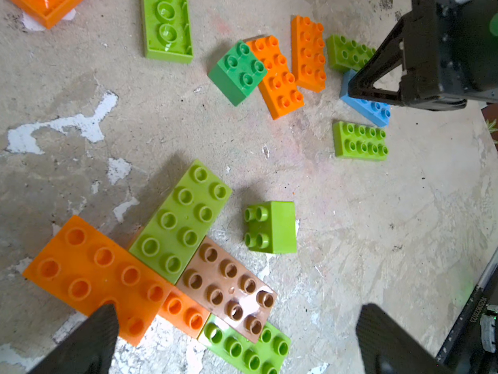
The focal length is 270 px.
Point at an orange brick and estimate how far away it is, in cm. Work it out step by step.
Location: (84, 269)
Opposite edges: (48, 244), (156, 315)
Apparent span = √((156 − 48)² + (315 − 244)²) = 129 px
Real span ≈ 6.3 cm
Distance from the camera = focal length × real span / apparent span = 270 × 6.3 / 129 = 13.2 cm
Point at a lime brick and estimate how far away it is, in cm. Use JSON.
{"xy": [259, 358], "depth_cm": 17.4}
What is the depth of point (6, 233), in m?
0.137
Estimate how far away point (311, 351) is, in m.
0.210
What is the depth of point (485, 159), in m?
0.420
